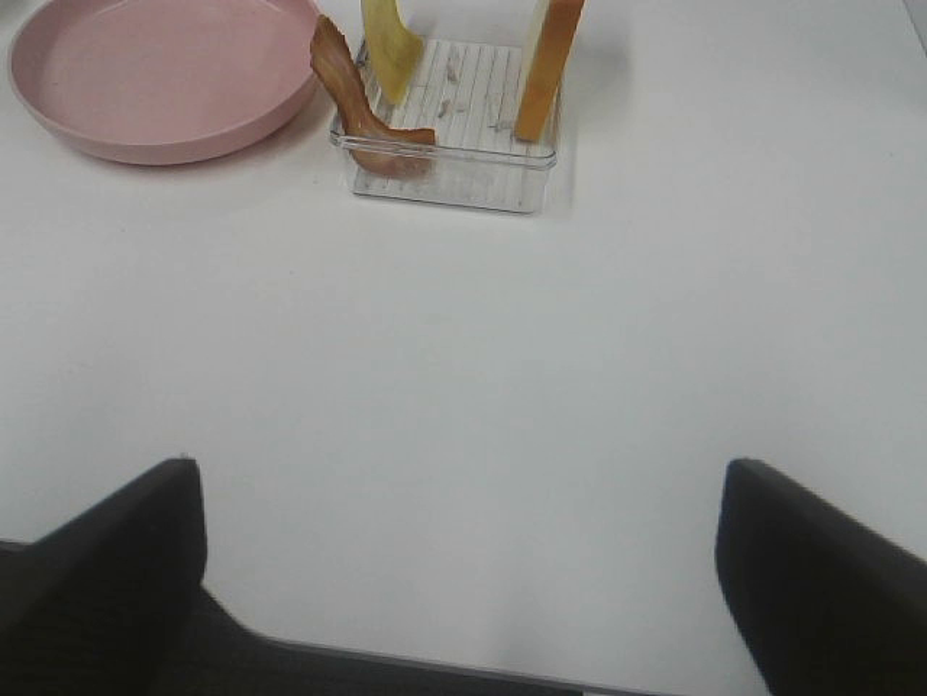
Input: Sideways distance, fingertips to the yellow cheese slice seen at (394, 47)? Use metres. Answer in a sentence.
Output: Taken left-right from the claw, the yellow cheese slice seen at (394, 47) is located 0.038 m to the left.
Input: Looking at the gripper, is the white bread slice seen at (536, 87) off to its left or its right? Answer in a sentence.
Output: The white bread slice seen at (536, 87) lies to the gripper's right.
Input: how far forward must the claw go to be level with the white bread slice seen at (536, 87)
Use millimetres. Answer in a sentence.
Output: Projected onto the approach axis, the distance from the fingertips to the white bread slice seen at (536, 87) comes to 365 mm.
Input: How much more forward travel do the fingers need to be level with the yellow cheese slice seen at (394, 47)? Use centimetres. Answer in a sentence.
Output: The fingertips would draw level with the yellow cheese slice seen at (394, 47) after a forward move of 42.8 cm.
